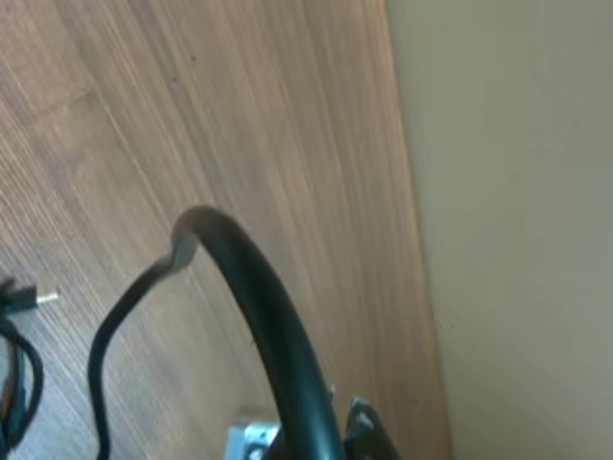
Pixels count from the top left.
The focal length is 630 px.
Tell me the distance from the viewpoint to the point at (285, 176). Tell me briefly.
It's 54.7 centimetres away.
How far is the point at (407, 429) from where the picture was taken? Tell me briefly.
I'd say 86.7 centimetres.
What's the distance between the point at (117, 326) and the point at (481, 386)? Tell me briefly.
It's about 53.7 centimetres.
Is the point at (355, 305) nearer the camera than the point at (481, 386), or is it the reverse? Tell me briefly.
The point at (355, 305).
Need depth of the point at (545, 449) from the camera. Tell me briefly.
About 81.3 centimetres from the camera.
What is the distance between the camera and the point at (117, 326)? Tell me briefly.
The camera is 47.3 centimetres from the point at (117, 326).
